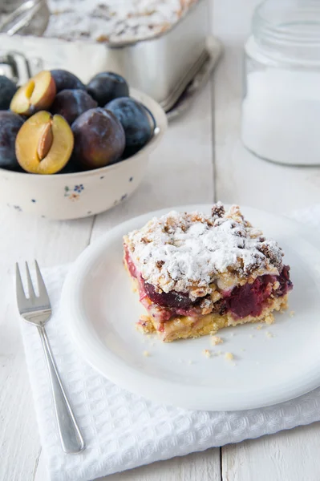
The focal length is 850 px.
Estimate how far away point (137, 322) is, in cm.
51.4
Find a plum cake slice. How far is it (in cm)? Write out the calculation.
Position in the image: (205, 273)
Opposite edges: (127, 268), (289, 278)
Size in the image = √((289 − 127)² + (278 − 268)²) = 162 px
True size ≈ 9.8 cm
Depth = focal length × true size / size in the image = 850 × 9.8 / 162 = 51.4 cm
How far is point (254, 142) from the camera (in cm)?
72.3
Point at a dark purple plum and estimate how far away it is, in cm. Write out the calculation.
Position in the image: (97, 139)
Opposite edges: (95, 167), (99, 107)
Size in the image = √((99 − 95)² + (167 − 107)²) = 60 px
True size ≈ 4.2 cm
Depth = focal length × true size / size in the image = 850 × 4.2 / 60 = 59.5 cm
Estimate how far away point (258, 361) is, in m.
0.487
